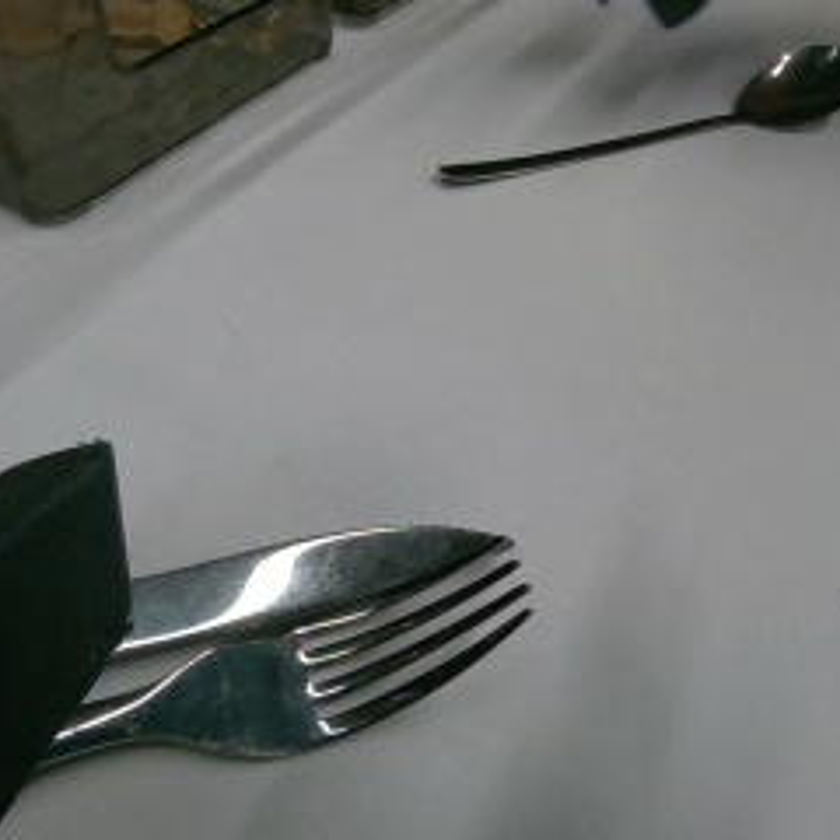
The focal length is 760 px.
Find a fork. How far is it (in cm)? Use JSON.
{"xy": [250, 698], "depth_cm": 13.3}
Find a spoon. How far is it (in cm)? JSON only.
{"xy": [810, 82], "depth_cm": 28.9}
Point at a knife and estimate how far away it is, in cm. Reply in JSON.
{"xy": [243, 596], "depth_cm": 14.6}
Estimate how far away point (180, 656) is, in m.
0.138
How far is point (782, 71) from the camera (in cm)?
29.1
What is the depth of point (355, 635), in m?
0.143
